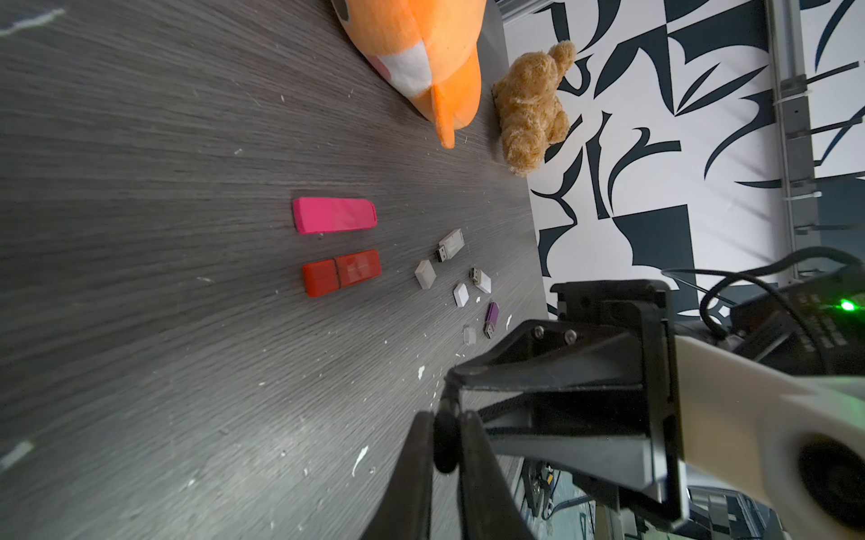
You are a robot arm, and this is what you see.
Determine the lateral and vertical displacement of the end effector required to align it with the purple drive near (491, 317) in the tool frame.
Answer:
2.5 in right; 5.7 in down
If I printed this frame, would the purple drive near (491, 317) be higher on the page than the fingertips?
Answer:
yes
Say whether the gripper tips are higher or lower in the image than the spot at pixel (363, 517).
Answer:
higher
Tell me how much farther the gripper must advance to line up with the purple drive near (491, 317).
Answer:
9.7 in
